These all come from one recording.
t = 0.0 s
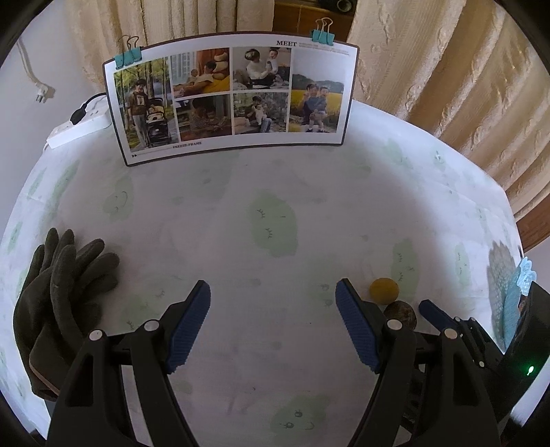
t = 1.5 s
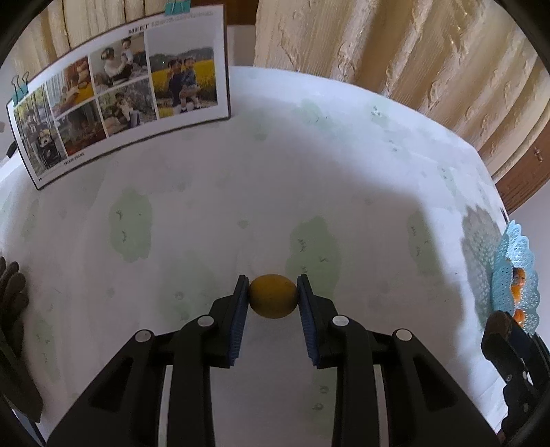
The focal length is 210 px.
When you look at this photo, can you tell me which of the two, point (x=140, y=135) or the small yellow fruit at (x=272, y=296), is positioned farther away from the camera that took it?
point (x=140, y=135)
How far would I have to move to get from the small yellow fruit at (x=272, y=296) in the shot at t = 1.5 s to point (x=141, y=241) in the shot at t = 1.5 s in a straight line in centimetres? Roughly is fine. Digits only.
11
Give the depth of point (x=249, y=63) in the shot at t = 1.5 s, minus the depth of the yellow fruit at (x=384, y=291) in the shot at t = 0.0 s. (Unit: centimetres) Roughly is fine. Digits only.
20
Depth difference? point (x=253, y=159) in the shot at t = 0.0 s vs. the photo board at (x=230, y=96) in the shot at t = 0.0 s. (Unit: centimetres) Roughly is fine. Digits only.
4
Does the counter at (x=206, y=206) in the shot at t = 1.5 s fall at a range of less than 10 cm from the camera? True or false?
False
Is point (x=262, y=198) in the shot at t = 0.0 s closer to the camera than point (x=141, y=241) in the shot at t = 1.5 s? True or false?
False
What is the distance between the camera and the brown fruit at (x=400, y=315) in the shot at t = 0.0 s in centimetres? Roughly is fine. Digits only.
15
